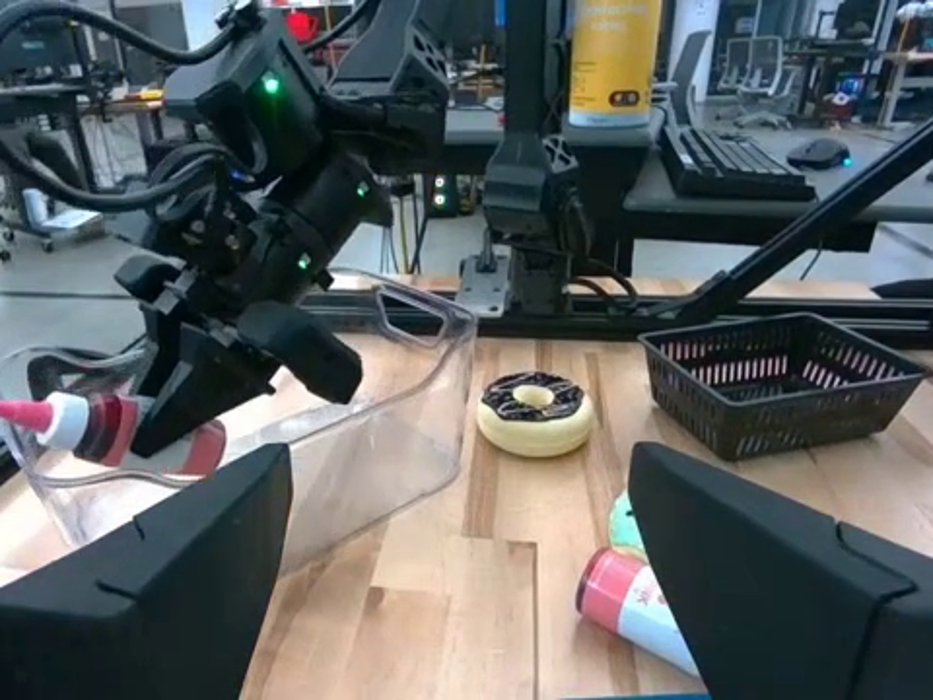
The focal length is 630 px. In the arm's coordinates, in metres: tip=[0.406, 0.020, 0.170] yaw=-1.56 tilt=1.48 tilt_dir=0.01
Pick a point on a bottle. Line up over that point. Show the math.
Bottle: pixel (86, 426)
Where the gripper would land: below the image
Offset right in the image ≈ -0.169 m
Offset up in the image ≈ 0.169 m
Image right, in the arm's axes = (cos(yaw), sin(yaw)) = (cos(-1.56), sin(-1.56)) = (0.011, -1.000)
Image up, in the arm's axes = (-sin(yaw), cos(yaw)) = (1.000, 0.011)
Move = offset right × image right + offset up × image up = -0.169 × (0.011, -1.000) + 0.169 × (1.000, 0.011) = (0.167, 0.171) m
New position = tip + move = (0.406, 0.020) + (0.167, 0.171) = (0.573, 0.191) m
Length of the move = √(0.167² + 0.171²) = 0.239 m
Lined up already (within 0.02 m)? 0.239 ≥ 0.02, so no
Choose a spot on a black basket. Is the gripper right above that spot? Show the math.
Black basket: pixel (747, 407)
Where the gripper would land: below the image
Offset right in the image ≈ 0.194 m
Offset up in the image ≈ 0.245 m
Image right, in the arm's axes = (cos(yaw), sin(yaw)) = (cos(-1.56), sin(-1.56)) = (0.011, -1.000)
Image up, in the arm's axes = (-sin(yaw), cos(yaw)) = (1.000, 0.011)
Move = offset right × image right + offset up × image up = 0.194 × (0.011, -1.000) + 0.245 × (1.000, 0.011) = (0.247, -0.191) m
New position = tip + move = (0.406, 0.020) + (0.247, -0.191) = (0.653, -0.171) m
Length of the move = √(0.247² + (-0.191)²) = 0.312 m
Lined up (within 0.02 m)? 0.312 ≥ 0.02, so no
